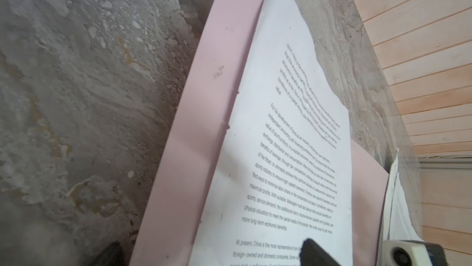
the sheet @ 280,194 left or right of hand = Right.
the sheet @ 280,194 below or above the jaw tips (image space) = Above.
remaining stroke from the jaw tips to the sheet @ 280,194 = 5.2 centimetres.
